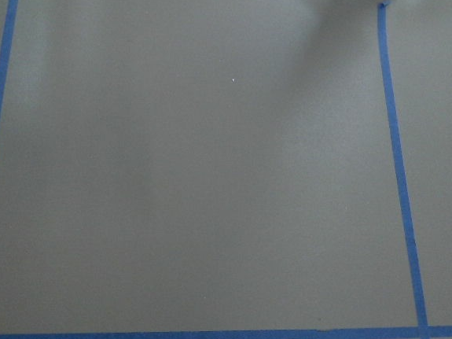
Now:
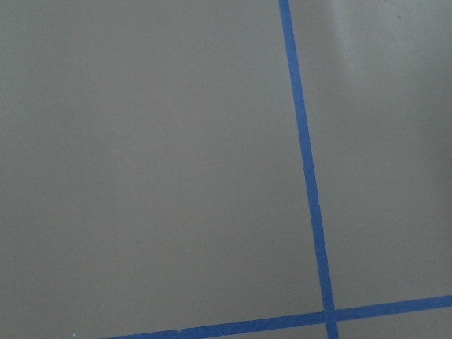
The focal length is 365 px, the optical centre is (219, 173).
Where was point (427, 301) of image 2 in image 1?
[83, 337]
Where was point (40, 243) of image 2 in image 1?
out of view
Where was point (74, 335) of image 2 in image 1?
out of view
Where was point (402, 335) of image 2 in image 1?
out of view
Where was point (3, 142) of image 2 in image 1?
out of view
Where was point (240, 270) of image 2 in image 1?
out of view
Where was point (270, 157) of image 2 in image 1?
out of view
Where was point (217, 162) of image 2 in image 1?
out of view
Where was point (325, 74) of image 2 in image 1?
[37, 87]
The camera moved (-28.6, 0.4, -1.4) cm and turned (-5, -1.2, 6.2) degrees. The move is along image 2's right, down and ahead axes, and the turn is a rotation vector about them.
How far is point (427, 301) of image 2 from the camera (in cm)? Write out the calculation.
In image 1: (83, 337)
Lens distortion: small
Without the rotation = (83, 337) rotated by (5, 1.2, -6.2) degrees = (112, 312)
Shift in x = 112 - 427 = -315 px
Pixels from centre = 112 - 219 = -107 px
Depth = (focal length * move right - pixels from centre * move ahead) / shift = (365 * (-28.6) - (-107) * (-1.4)) / (-315) = (-10439 - 149.8) / (-315) = -10588.8 / (-315) = 33.6 cm
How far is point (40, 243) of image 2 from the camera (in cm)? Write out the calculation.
In image 1: out of view, so can't triangulate
Depth ≈ 32.4 cm
